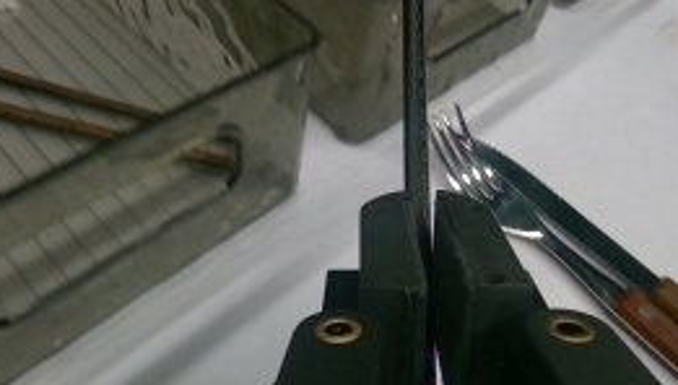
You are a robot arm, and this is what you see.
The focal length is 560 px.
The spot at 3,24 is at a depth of 10.4 inches.
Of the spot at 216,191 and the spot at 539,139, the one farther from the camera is the spot at 539,139.
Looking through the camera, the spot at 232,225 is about 8.1 inches away.
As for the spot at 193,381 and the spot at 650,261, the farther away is the spot at 650,261.
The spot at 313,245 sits 8.5 inches from the camera.
